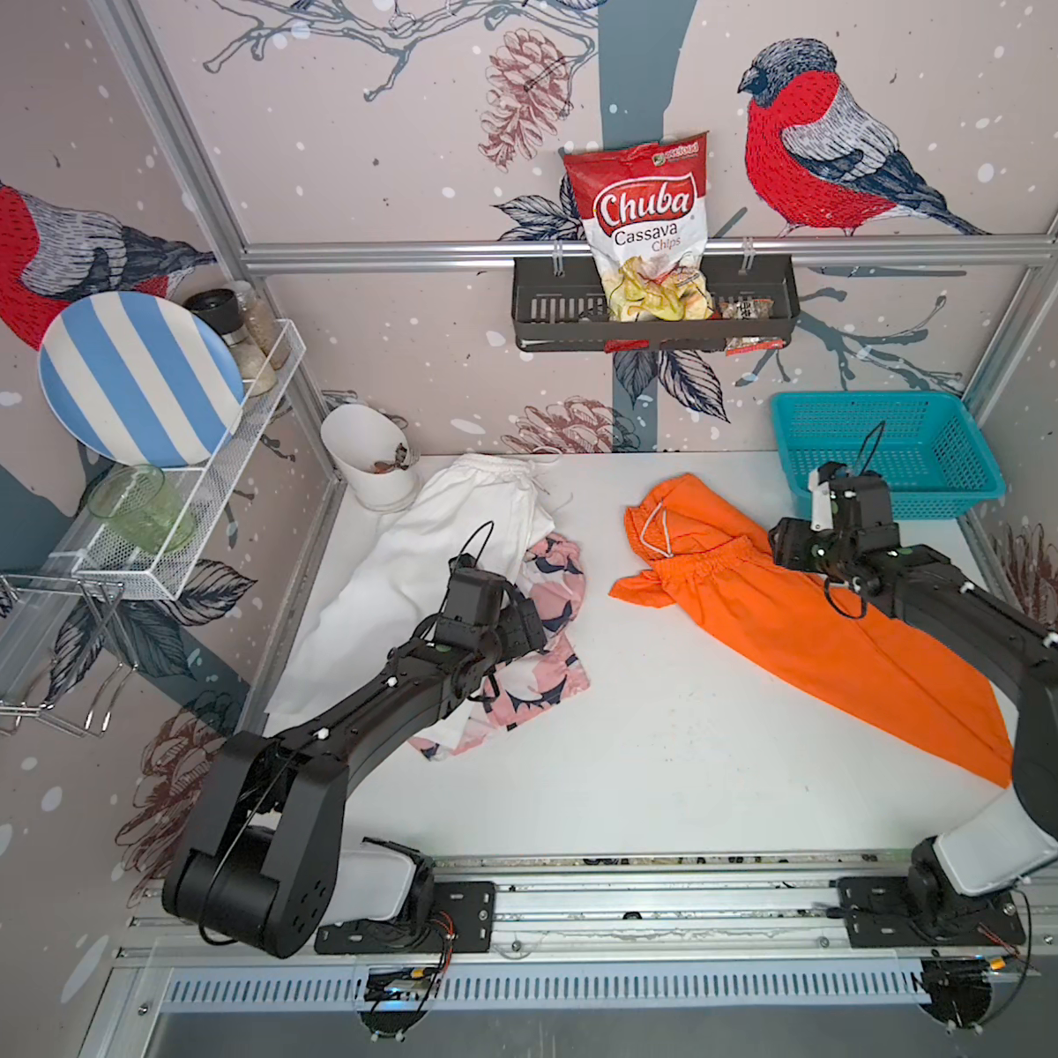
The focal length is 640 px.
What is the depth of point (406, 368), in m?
1.131
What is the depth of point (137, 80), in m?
0.758
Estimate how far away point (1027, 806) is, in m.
0.495
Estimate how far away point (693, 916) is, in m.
0.761
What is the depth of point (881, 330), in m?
1.104
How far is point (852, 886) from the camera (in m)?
0.763
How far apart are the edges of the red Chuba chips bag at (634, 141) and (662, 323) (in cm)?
22.1
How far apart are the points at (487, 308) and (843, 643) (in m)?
0.763
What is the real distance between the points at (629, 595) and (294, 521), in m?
0.639
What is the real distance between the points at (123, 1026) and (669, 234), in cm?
111.7
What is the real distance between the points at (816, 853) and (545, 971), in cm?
35.9
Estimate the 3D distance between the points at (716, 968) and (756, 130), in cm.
103.7
